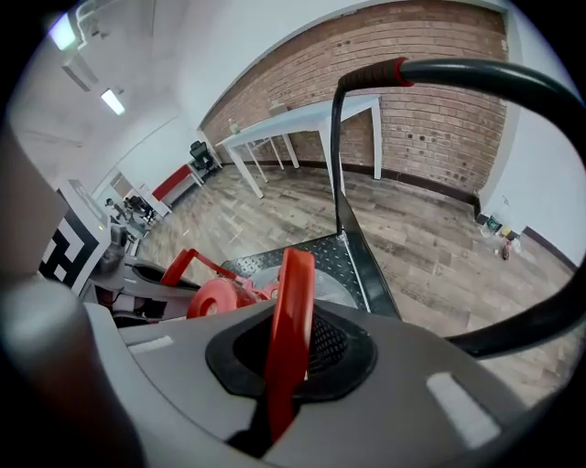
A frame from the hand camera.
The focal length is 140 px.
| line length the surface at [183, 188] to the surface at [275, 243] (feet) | 13.8 |
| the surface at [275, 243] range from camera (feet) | 3.6 |
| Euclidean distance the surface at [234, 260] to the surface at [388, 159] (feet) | 4.9 |
